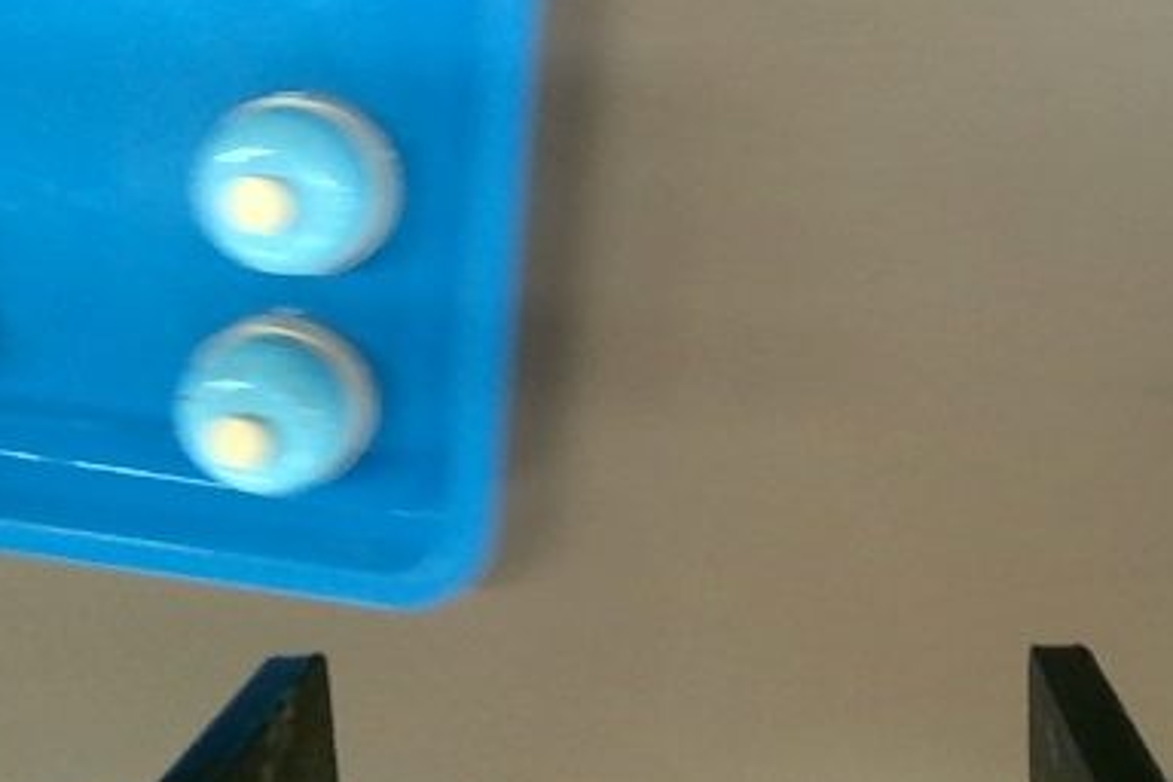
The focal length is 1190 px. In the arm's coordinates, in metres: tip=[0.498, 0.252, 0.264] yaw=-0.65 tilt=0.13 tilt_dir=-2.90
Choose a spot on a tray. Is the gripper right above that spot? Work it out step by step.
Tray: pixel (53, 53)
Where the gripper would land: (780, 246)
Gap right in the picture ≈ -0.258 m
Gap up in the picture ≈ 0.070 m
Picture right, in the arm's axes = (cos(yaw), sin(yaw)) = (cos(-0.65), sin(-0.65)) = (0.796, -0.605)
Picture up, in the arm's axes = (-sin(yaw), cos(yaw)) = (0.605, 0.796)
Move = gap right × picture right + gap up × picture up = -0.258 × (0.796, -0.605) + 0.070 × (0.605, 0.796) = (-0.163, 0.212) m
New position = tip + move = (0.498, 0.252) + (-0.163, 0.212) = (0.335, 0.464) m
Length of the move = √((-0.163)² + 0.212²) = 0.267 m
Lined up (within 0.02 m)? 0.267 ≥ 0.02, so no
